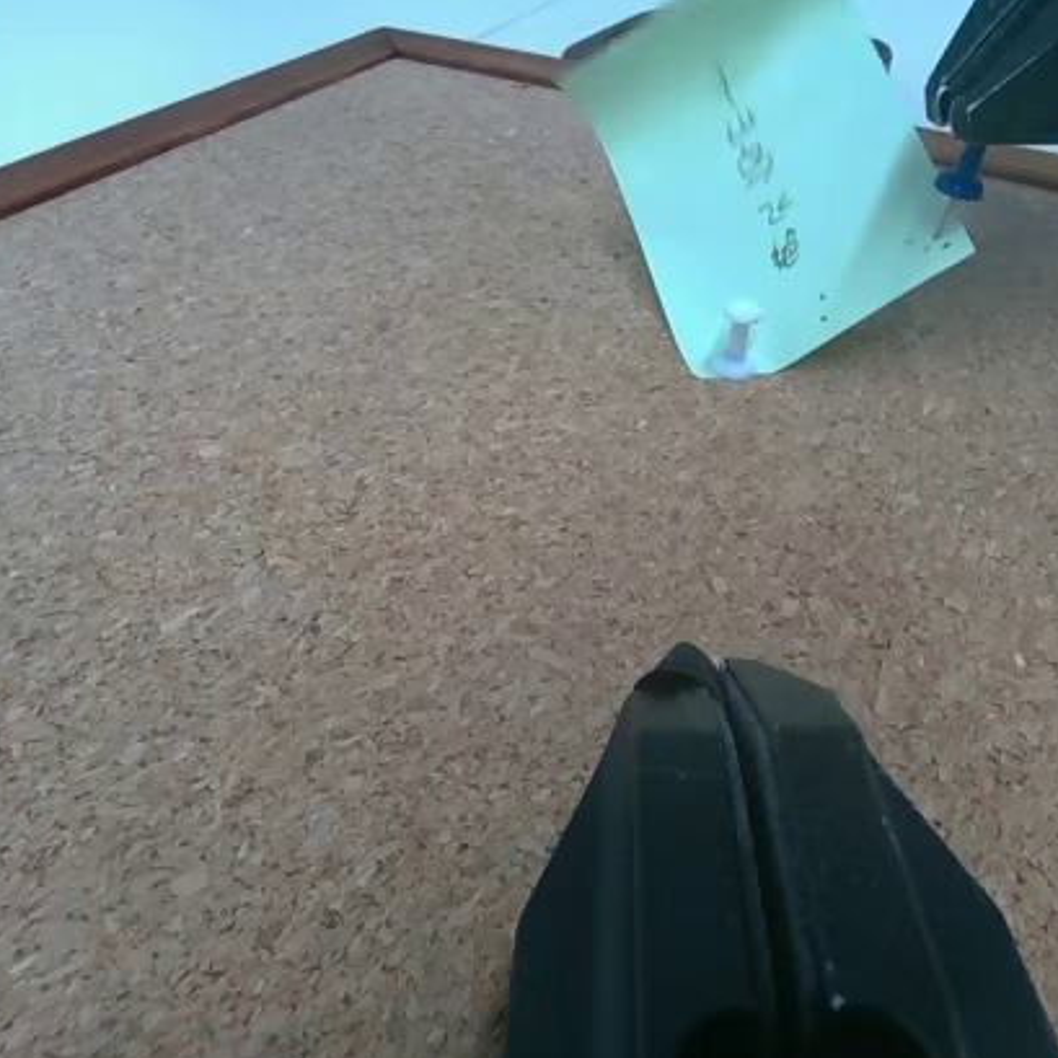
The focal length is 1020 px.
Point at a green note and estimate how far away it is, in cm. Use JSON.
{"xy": [751, 120], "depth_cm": 17.8}
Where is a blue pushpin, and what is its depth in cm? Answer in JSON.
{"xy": [958, 182], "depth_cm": 16.1}
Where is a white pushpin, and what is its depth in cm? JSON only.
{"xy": [733, 363], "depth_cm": 17.3}
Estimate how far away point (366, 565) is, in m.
0.13
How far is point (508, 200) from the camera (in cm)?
22.2
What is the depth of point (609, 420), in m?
0.16
